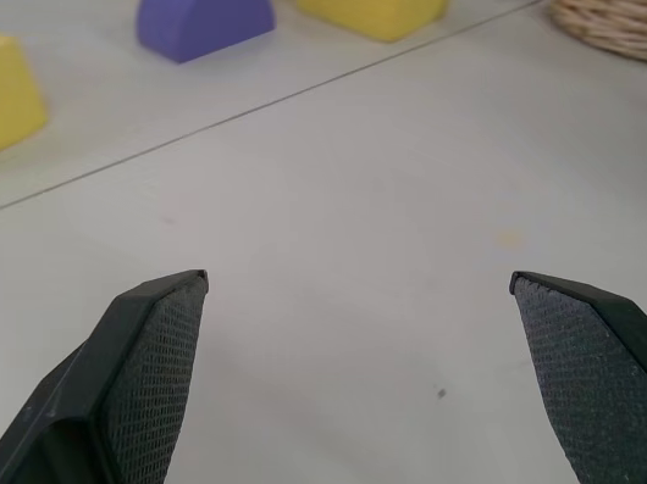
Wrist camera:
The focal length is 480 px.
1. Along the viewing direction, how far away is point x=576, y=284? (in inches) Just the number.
3.5
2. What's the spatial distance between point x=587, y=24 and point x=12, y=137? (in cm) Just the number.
41.3
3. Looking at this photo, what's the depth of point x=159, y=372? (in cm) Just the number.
7.5
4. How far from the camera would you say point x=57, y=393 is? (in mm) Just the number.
60
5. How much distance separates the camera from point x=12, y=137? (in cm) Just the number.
25.8
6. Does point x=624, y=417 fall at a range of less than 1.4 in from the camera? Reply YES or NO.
NO
